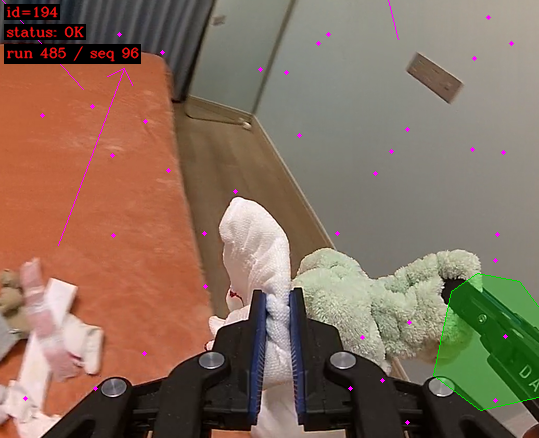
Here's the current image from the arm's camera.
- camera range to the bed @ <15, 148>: 0.581m
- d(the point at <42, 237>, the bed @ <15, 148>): 0.309m
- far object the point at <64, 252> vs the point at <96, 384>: the point at <64, 252>
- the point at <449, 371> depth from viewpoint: 0.897m
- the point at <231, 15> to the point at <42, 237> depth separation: 1.254m
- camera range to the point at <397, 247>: 1.149m
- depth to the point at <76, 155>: 0.649m
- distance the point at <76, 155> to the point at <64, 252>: 0.291m
